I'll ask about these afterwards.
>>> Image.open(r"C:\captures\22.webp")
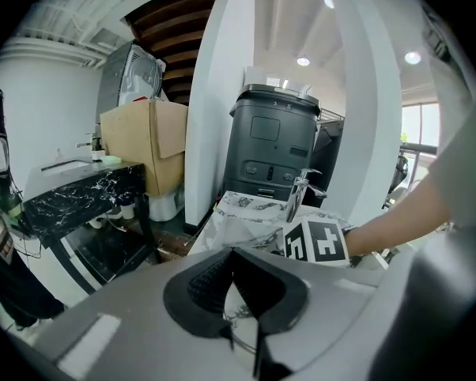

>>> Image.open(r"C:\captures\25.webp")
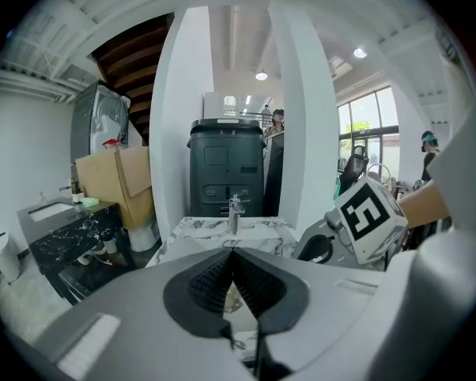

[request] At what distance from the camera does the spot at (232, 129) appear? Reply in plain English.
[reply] Its depth is about 0.739 meters.
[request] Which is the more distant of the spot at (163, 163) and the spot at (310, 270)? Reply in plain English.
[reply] It would be the spot at (163, 163).
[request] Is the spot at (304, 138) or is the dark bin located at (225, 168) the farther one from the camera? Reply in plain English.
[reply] It would be the dark bin located at (225, 168).
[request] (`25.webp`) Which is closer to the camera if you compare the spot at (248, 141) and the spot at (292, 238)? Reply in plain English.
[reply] the spot at (292, 238)
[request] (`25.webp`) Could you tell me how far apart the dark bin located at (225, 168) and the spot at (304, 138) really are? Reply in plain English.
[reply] I'd say 0.503 meters.
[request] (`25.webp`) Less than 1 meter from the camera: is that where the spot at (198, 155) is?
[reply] yes
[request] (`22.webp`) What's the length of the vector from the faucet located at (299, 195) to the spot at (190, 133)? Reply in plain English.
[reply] Somewhere around 0.623 meters.
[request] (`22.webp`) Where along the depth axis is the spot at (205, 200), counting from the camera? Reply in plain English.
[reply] Maybe 0.880 meters.
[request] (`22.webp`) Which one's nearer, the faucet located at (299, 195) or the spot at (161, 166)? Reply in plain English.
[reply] The faucet located at (299, 195) is nearer.
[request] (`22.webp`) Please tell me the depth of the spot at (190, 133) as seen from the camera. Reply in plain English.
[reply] Depth: 0.606 meters.
